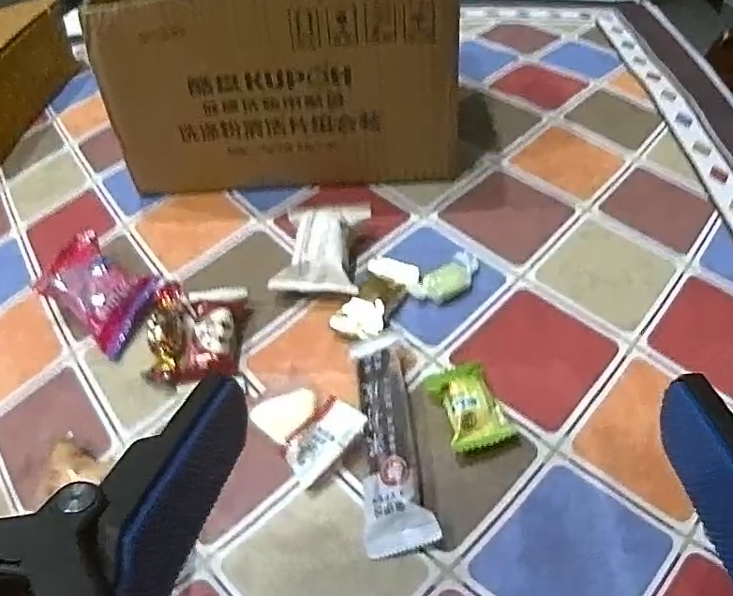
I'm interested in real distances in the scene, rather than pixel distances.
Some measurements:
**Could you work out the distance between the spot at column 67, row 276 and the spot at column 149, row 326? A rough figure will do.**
67 millimetres

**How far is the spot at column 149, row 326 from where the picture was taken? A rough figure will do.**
301 millimetres

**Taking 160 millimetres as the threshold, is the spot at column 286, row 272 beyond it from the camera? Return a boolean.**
true

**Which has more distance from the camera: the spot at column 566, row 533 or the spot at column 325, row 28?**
the spot at column 325, row 28

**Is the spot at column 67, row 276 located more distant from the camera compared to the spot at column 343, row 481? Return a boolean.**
true

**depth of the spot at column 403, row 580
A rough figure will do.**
223 millimetres

